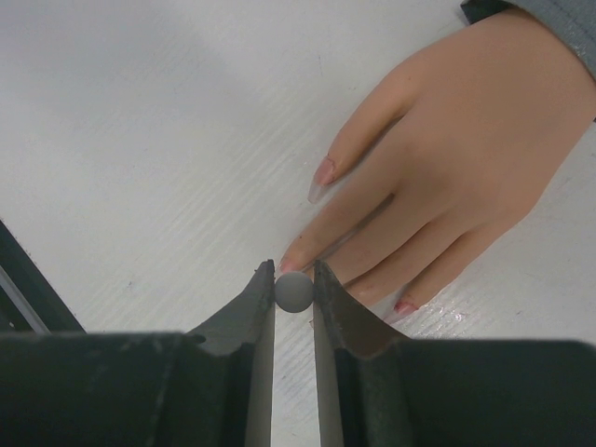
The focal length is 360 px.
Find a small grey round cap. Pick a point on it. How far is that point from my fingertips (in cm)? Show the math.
Where the fingertips would meet: pixel (295, 271), depth ~ 14.9 cm
Small grey round cap: pixel (293, 291), depth ~ 13.2 cm
Forward = object depth - fingertip depth = 13.2 - 14.9 = -1.7 cm
Right of the fingertips ~ -0.1 cm
Down from the fingertips ~ 0.6 cm
Straight-line distance = sqrt(forward**2 + right**2 + down**2) = sqrt((-1.7)**2 + (-0.1)**2 + 0.6**2) = 1.8 cm
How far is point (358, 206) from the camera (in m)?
0.17
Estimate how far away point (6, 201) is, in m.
0.23
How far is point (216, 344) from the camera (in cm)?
7.1
